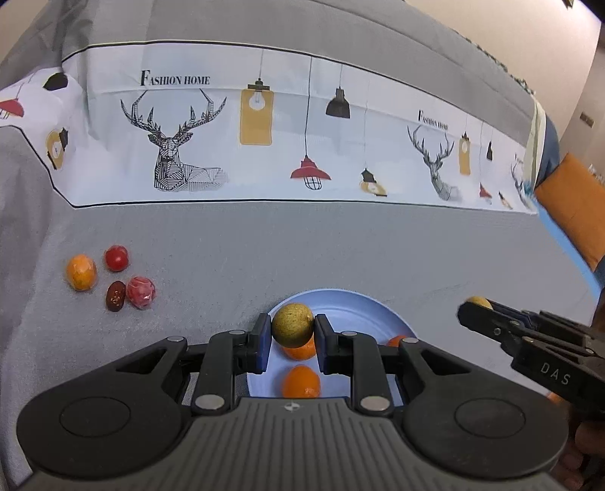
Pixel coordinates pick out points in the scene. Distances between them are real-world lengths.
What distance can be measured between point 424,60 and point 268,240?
0.601 m

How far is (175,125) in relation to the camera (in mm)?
423

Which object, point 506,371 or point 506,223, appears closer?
point 506,371

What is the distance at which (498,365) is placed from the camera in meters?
0.312

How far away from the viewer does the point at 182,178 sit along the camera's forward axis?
417mm

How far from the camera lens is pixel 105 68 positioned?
31.8 centimetres

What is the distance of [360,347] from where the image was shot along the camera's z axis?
9.5 centimetres

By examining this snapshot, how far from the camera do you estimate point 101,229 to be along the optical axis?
0.312 meters

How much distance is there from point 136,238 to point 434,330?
41.1 cm

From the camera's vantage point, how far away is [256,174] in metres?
0.470

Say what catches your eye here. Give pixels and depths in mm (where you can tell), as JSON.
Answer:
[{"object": "orange cushion", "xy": [571, 211]}, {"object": "cherry tomato", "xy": [116, 258], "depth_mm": 268}, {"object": "wrapped red fruit", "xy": [141, 292], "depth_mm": 249}, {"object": "light blue plate", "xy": [356, 311], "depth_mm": 317}, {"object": "yellow-green round fruit", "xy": [292, 325], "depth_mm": 142}, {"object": "wrapped orange fruit", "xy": [80, 272], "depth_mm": 232}]

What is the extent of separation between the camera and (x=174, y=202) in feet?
1.264

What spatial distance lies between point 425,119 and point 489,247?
35.2 centimetres

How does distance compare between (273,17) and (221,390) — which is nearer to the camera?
(221,390)

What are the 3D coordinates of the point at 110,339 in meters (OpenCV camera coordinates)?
(-0.181, 0.086, 0.225)

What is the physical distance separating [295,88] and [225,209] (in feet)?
0.911

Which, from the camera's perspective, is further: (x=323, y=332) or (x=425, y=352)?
(x=323, y=332)

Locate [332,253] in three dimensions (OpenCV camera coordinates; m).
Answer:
(0.054, 0.002, 0.393)
